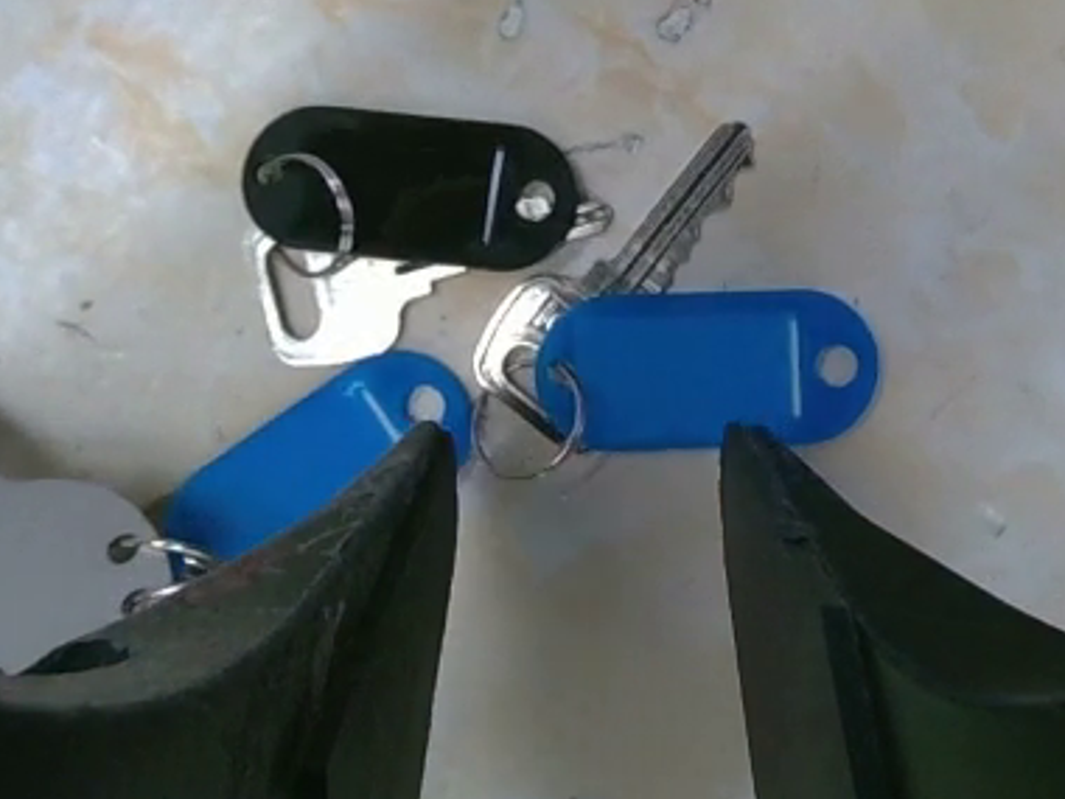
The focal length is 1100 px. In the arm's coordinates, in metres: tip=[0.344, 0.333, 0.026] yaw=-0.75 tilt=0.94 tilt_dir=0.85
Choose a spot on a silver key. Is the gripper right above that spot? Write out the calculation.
Silver key: pixel (657, 250)
Spot straight below the gripper: (597, 440)
Offset right in the picture ≈ 0.008 m
Offset up in the picture ≈ 0.028 m
Picture right, in the arm's axes = (cos(yaw), sin(yaw)) = (cos(-0.75), sin(-0.75)) = (0.732, -0.682)
Picture up, in the arm's axes = (-sin(yaw), cos(yaw)) = (0.682, 0.732)
Move = offset right · picture right + offset up · picture up = 0.008 · (0.732, -0.682) + 0.028 · (0.682, 0.732) = (0.025, 0.015) m
Goal = tip + move = (0.344, 0.333) + (0.025, 0.015) = (0.369, 0.348) m
Distance to move = √(0.025² + 0.015²) = 0.029 m
Lined up (within 0.02 m)? 0.029 ≥ 0.02, so no
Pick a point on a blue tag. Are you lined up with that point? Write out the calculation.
Blue tag: pixel (668, 368)
Spot straight below the gripper: (597, 440)
Offset right in the picture ≈ 0.010 m
Offset up in the picture ≈ 0.011 m
Picture right, in the arm's axes = (cos(yaw), sin(yaw)) = (cos(-0.75), sin(-0.75)) = (0.732, -0.682)
Picture up, in the arm's axes = (-sin(yaw), cos(yaw)) = (0.682, 0.732)
Move = offset right · picture right + offset up · picture up = 0.010 · (0.732, -0.682) + 0.011 · (0.682, 0.732) = (0.015, 0.001) m
Goal = tip + move = (0.344, 0.333) + (0.015, 0.001) = (0.359, 0.334) m
Distance to move = √(0.015² + 0.001²) = 0.015 m
Lined up (within 0.02 m)? 0.015 < 0.02, so yes
